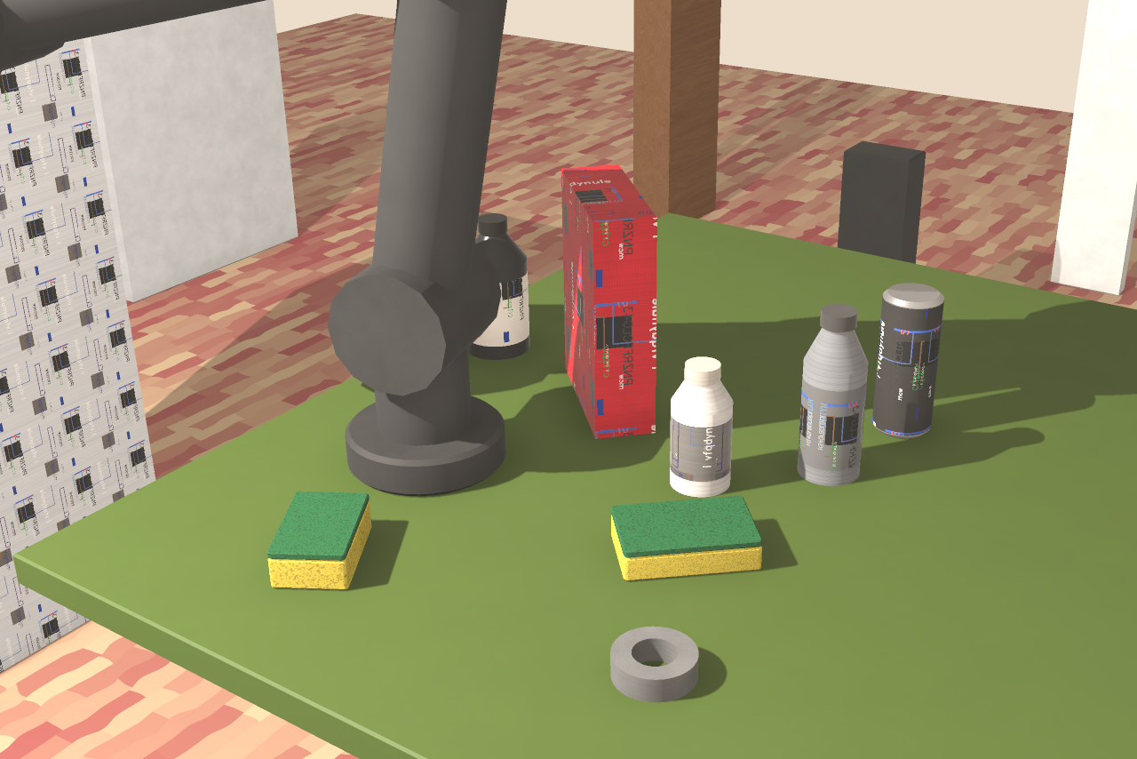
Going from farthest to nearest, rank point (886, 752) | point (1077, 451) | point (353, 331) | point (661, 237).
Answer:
point (661, 237) → point (1077, 451) → point (353, 331) → point (886, 752)

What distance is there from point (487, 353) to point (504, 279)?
0.273 ft

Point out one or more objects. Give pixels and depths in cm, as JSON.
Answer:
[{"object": "can", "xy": [907, 359], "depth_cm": 125.8}]

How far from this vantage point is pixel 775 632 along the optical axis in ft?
3.388

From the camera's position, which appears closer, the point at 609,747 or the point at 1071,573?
the point at 609,747

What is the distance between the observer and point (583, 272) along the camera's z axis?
1.286 meters

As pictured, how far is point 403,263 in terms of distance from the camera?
3.781 feet

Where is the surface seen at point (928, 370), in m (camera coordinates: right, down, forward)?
(0.320, -0.008, 1.266)

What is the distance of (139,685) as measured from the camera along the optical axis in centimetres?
232.7

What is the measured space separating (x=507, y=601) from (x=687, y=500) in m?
0.174

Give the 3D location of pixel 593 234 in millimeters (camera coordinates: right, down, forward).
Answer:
(22, -124, 1219)

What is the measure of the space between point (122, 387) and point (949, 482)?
162.2cm

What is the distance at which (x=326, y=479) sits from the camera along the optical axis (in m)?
1.247

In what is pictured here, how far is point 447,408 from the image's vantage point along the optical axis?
4.002ft

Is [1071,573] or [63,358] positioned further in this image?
[63,358]

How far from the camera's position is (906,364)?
1260 millimetres

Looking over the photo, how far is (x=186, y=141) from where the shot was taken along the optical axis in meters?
3.827

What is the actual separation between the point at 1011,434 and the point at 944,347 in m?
0.192
